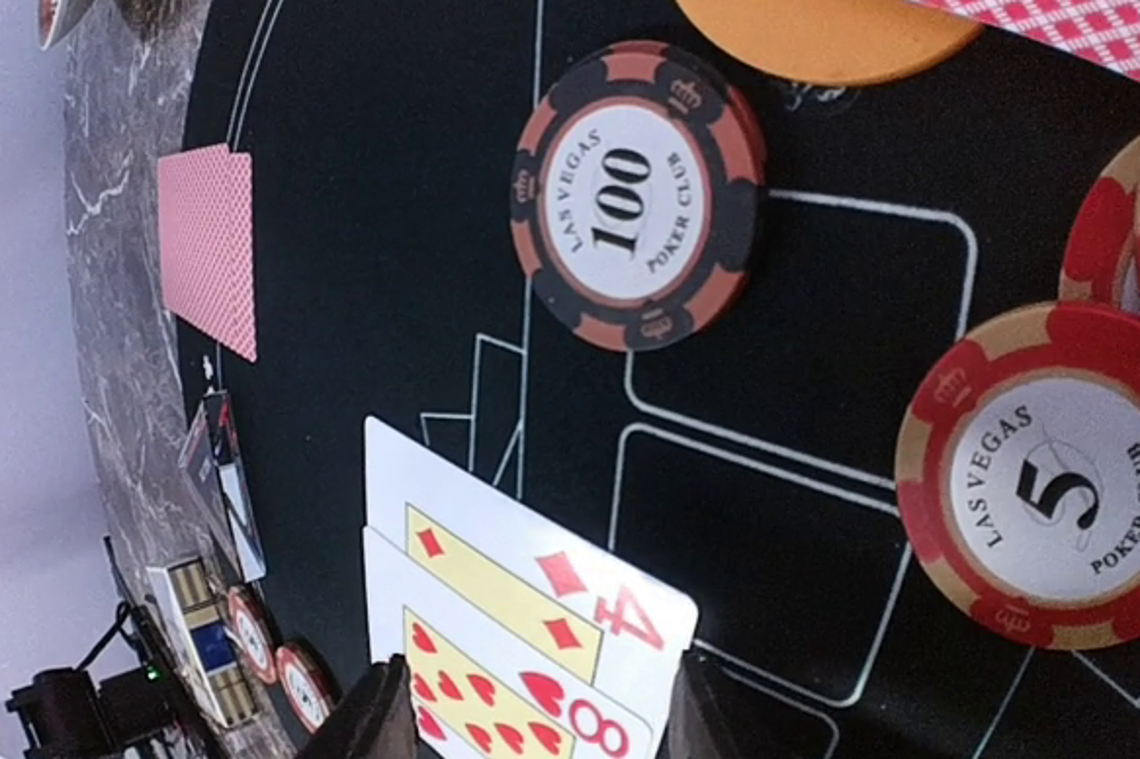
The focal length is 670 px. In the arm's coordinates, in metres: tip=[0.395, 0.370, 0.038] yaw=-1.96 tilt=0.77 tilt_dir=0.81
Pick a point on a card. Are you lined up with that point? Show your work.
Card: at (534, 738)
Where the gripper would land if it went straight down: (620, 640)
Gap right in the image: about -0.021 m
Gap up in the image: about -0.038 m
Image right, in the arm's axes = (cos(yaw), sin(yaw)) = (cos(-1.96), sin(-1.96)) = (-0.379, -0.925)
Image up, in the arm's axes = (-sin(yaw), cos(yaw)) = (0.925, -0.379)
Move = gap right * image right + gap up * image up = -0.021 * (-0.379, -0.925) + (-0.038) * (0.925, -0.379) = (-0.027, 0.034) m
Goal = tip + move = (0.395, 0.370) + (-0.027, 0.034) = (0.368, 0.404) m
Distance to move = sqrt((-0.027)^2 + 0.034^2) = 0.043 m
Lined up (within 0.02 m)? 0.043 >= 0.02, so no
